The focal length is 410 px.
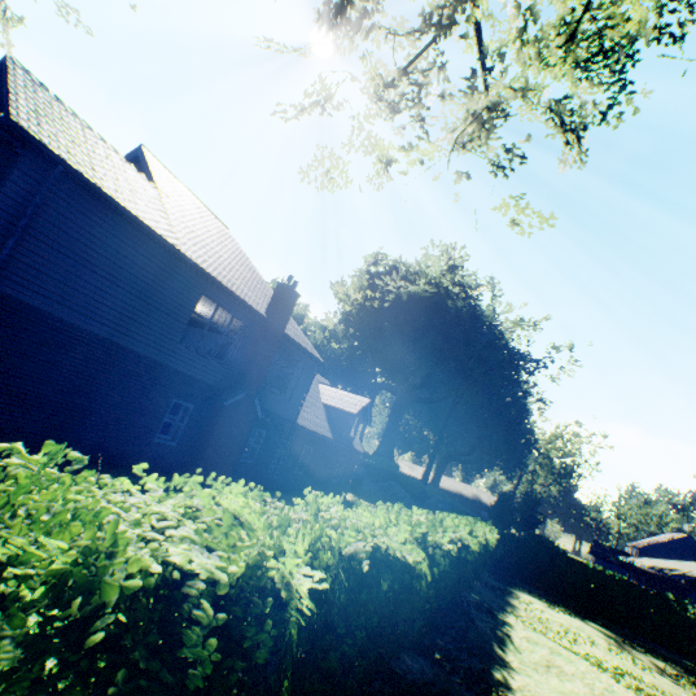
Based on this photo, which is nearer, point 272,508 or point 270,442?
point 272,508

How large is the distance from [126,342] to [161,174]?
7.95 metres

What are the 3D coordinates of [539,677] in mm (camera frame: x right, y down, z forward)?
(4896, 8442, 10726)

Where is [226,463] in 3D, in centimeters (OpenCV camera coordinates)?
(-497, 470, 1659)

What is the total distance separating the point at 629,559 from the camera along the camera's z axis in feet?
134

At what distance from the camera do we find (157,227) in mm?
12431

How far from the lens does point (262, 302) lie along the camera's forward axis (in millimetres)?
18257

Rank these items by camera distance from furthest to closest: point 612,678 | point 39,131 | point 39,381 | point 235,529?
point 612,678 > point 39,381 > point 39,131 > point 235,529

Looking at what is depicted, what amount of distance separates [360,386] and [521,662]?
155 feet

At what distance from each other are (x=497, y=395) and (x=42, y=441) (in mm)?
51003

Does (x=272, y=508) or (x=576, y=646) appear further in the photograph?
(x=576, y=646)

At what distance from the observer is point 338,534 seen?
5208mm

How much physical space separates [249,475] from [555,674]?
518 inches

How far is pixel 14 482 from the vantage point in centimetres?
287

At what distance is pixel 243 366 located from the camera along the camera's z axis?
16.9 metres

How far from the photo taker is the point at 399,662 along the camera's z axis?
7717 millimetres

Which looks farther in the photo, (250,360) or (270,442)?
(270,442)

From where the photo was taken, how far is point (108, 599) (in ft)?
6.25

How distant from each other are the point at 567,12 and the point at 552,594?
2872 cm

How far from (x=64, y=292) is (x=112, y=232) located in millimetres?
2085

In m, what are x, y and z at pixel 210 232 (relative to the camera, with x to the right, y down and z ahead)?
(-5.94, -4.96, 17.69)

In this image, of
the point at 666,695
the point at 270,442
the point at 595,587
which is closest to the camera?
the point at 666,695

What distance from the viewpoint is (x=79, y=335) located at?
11.1 m
